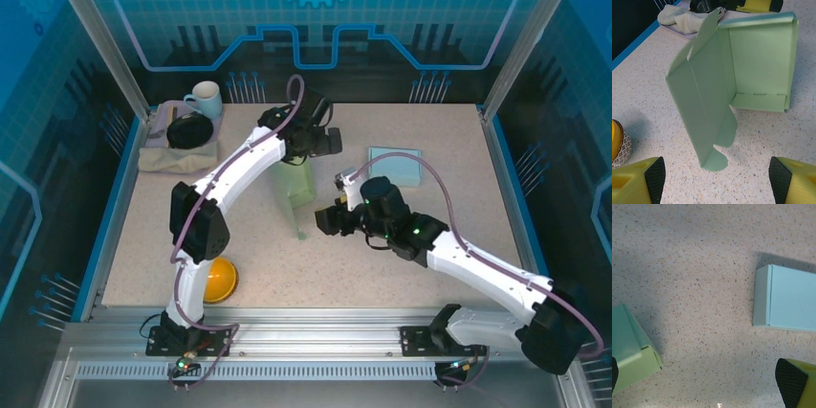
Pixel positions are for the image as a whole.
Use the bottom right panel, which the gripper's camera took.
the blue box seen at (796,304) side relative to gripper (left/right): right
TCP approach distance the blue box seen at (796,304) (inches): 7.4
